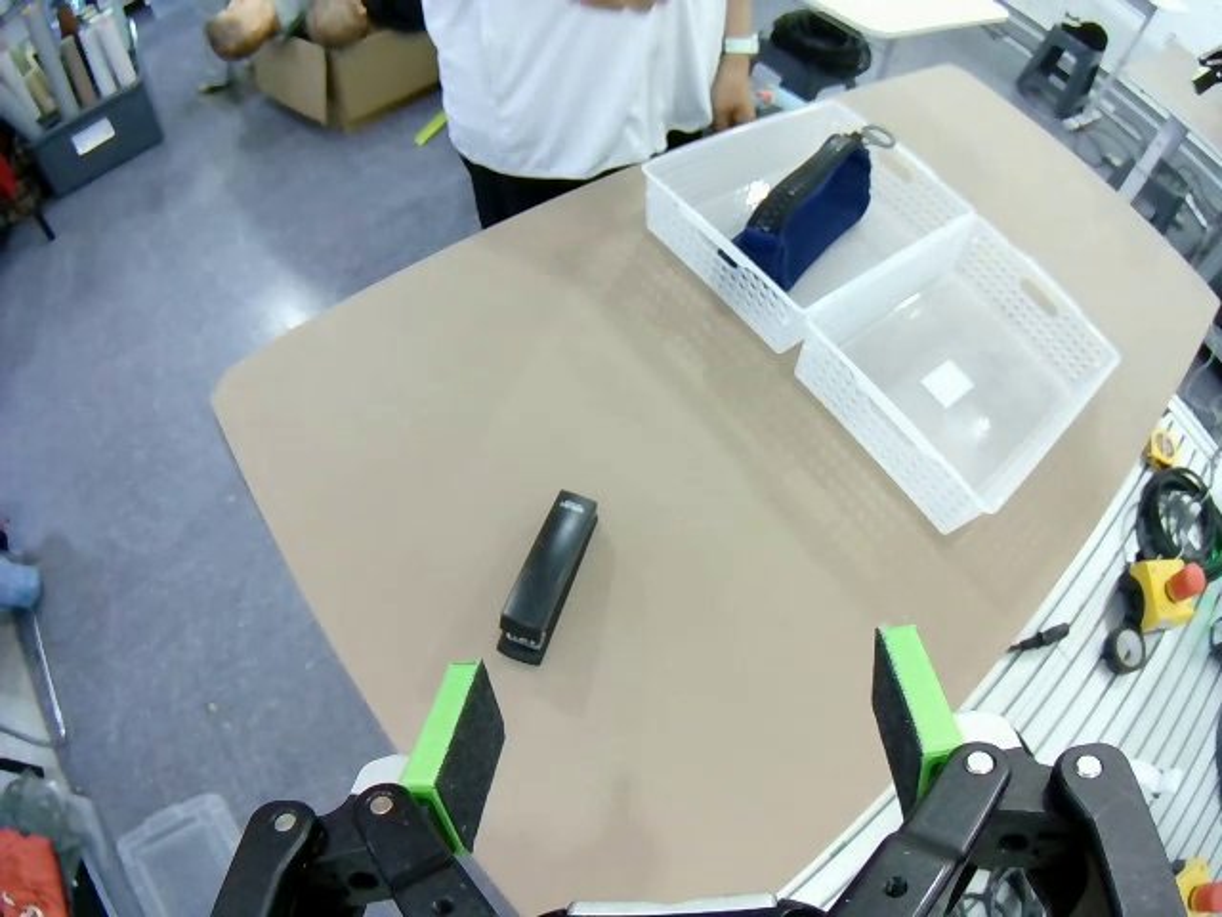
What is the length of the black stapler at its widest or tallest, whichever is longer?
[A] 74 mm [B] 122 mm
[B] 122 mm
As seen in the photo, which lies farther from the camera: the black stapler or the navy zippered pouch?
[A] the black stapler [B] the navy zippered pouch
[B] the navy zippered pouch
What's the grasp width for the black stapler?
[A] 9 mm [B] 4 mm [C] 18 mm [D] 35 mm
[D] 35 mm
